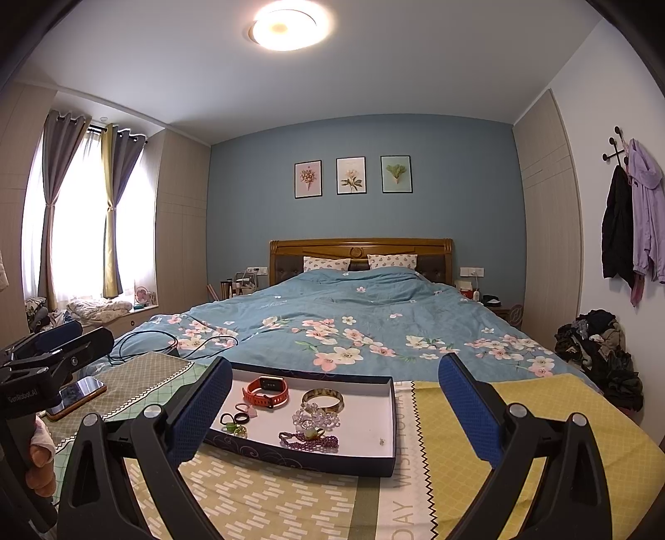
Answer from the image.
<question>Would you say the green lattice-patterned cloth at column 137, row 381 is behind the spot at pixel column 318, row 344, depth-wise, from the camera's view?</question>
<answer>no</answer>
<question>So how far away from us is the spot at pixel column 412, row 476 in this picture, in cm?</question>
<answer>20cm</answer>
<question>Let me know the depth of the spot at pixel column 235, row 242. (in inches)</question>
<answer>108in</answer>
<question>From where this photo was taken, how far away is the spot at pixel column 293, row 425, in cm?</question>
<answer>30cm</answer>
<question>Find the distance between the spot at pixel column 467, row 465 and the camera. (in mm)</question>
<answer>202mm</answer>
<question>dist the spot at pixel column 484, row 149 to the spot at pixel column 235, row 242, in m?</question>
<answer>2.93m</answer>
